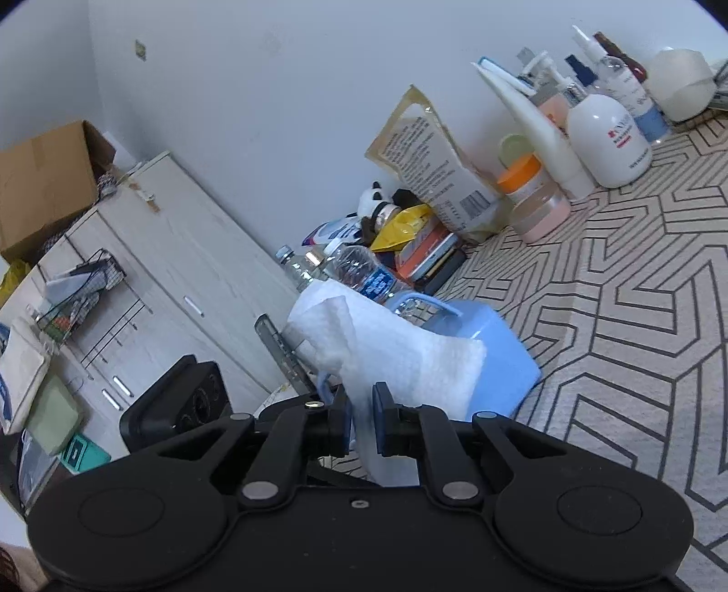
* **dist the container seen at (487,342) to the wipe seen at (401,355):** 5 cm
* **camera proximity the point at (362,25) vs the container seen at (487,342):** the container seen at (487,342)
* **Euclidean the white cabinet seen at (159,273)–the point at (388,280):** 95 cm
